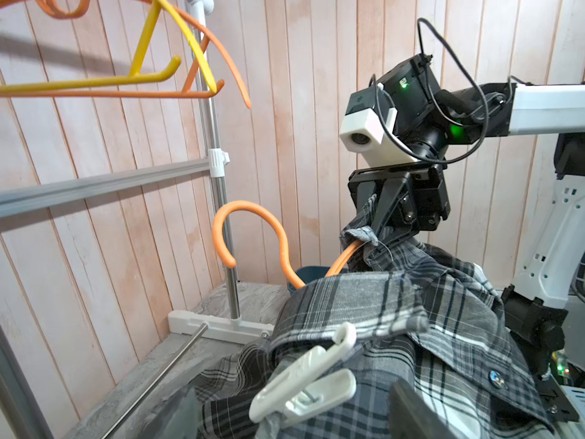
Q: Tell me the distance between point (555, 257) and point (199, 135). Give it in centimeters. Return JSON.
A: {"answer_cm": 82.9}
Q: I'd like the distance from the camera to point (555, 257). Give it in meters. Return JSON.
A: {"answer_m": 0.416}
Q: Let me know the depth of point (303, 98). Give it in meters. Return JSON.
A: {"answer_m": 0.769}
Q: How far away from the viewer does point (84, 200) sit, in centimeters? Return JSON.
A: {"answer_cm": 51.2}
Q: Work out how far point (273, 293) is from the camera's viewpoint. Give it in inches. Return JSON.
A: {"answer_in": 32.3}
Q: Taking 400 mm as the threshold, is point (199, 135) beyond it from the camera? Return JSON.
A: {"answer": true}
